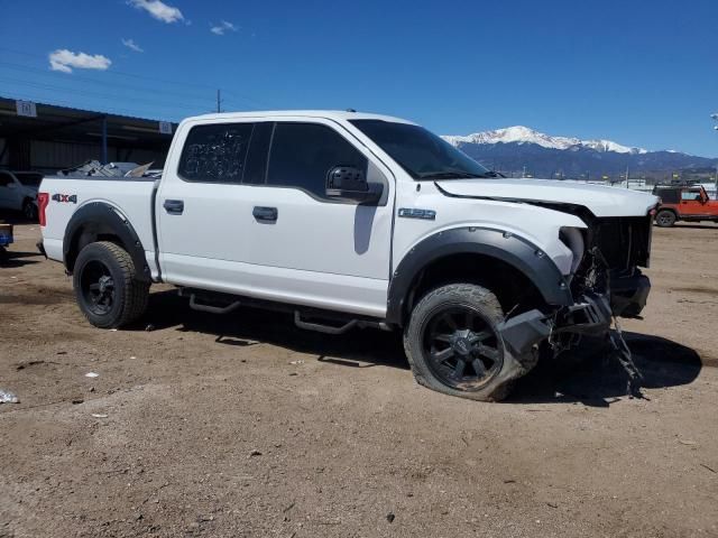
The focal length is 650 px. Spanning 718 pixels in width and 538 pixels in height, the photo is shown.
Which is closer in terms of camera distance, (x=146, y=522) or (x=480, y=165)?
(x=146, y=522)

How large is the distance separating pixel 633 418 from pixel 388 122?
2.94 m

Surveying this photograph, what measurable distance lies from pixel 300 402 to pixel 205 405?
63 cm

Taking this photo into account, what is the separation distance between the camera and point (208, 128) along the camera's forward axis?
575cm

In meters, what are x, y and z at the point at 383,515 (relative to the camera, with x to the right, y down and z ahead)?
(0.11, 1.15, 3.02)

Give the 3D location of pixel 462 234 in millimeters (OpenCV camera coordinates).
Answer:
(695, -229, 4320)

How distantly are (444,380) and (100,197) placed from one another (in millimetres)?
3838

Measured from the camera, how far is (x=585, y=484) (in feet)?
11.0

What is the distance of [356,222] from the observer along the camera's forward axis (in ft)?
15.6

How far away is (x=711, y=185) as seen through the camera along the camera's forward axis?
42.7 meters

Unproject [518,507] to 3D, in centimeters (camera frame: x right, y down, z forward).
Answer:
(77, 115, 312)

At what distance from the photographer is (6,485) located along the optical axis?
3193 mm

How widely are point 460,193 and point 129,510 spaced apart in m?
2.82

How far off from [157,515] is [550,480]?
1975mm

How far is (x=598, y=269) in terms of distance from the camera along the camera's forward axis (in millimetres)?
4547

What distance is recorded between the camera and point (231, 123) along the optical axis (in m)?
5.61

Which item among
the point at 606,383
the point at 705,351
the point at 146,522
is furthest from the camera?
the point at 705,351

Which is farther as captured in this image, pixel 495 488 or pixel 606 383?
pixel 606 383

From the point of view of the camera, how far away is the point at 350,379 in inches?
195

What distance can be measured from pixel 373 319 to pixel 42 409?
7.63ft

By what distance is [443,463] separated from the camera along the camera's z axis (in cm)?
356

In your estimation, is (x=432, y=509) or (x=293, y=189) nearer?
(x=432, y=509)

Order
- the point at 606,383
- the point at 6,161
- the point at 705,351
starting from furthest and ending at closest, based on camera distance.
the point at 6,161 → the point at 705,351 → the point at 606,383
